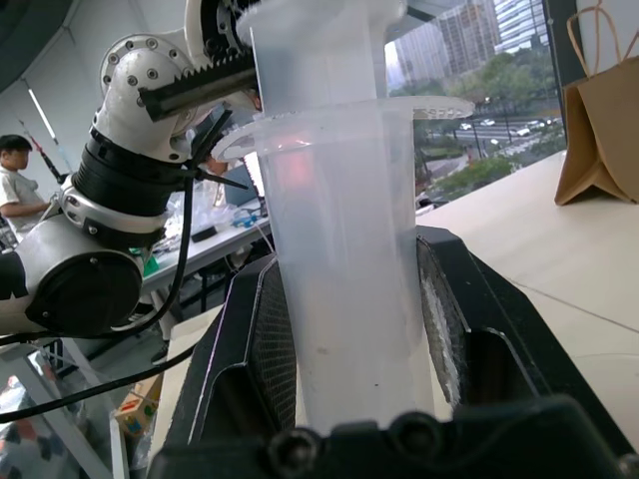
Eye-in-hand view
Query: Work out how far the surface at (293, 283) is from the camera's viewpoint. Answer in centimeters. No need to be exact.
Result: 9 centimeters.
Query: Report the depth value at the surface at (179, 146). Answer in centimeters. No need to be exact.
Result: 25 centimeters.
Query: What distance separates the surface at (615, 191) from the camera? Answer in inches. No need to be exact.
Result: 20 inches.
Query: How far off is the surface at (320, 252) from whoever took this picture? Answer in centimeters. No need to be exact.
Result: 8 centimeters.
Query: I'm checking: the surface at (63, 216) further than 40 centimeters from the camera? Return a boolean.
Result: False
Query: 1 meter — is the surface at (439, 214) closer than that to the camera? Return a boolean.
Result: True
